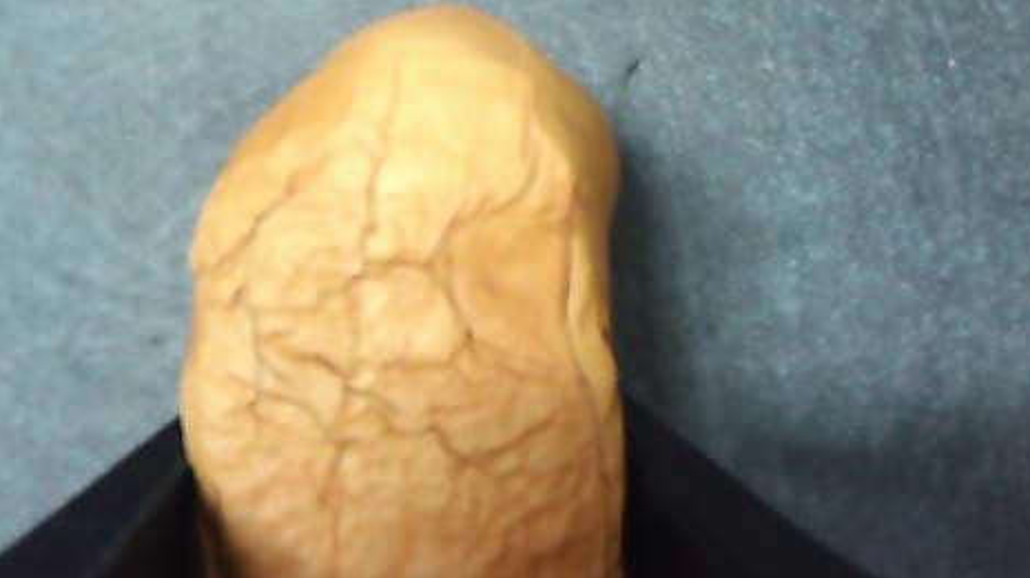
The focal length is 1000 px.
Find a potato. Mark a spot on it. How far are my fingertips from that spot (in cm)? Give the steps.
Where the fingertips would meet: pixel (413, 429), depth ≈ 12.3 cm
Potato: pixel (402, 368), depth ≈ 9.2 cm
Forward = object depth - fingertip depth = 9.2 - 12.3 = -3.1 cm
Right of the fingertips ≈ -0.1 cm
Down from the fingertips ≈ -1.3 cm
Straight-line distance = √(forward² + right² + down²) = √((-3.1)² + (-0.1)² + (-1.3)²) = 3.4 cm
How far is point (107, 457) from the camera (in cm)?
14.6
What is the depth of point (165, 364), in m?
0.148
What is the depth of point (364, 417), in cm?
9.1
